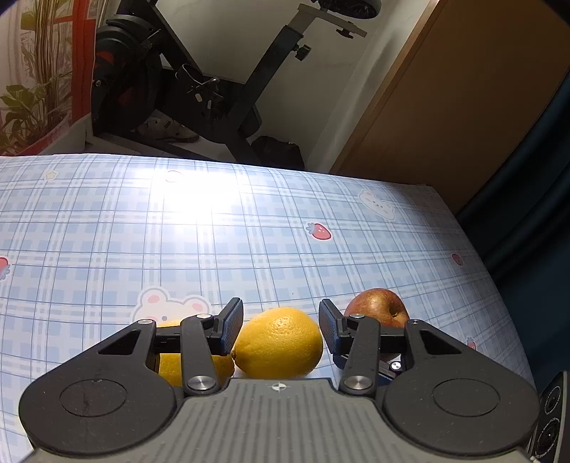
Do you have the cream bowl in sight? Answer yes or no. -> no
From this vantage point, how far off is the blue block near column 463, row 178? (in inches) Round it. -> not in the image
Report the depth value at the glossy red apple. (in inches) Round it. -> 8 inches
At which pixel can you see the tabletop, and how far away, in inches? -> column 249, row 242, 10 inches
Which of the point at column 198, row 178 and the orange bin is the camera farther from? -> not in view
